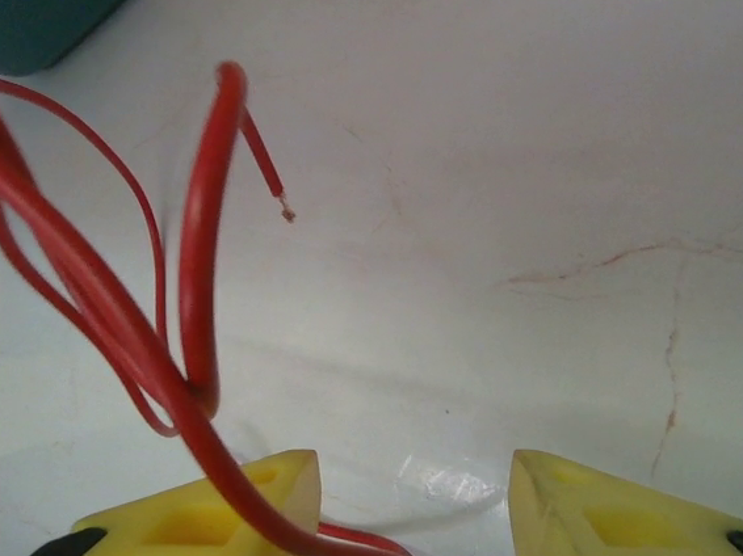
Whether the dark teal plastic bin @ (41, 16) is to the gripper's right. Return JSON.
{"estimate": false}
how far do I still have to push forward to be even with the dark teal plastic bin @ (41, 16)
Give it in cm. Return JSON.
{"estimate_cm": 15.0}
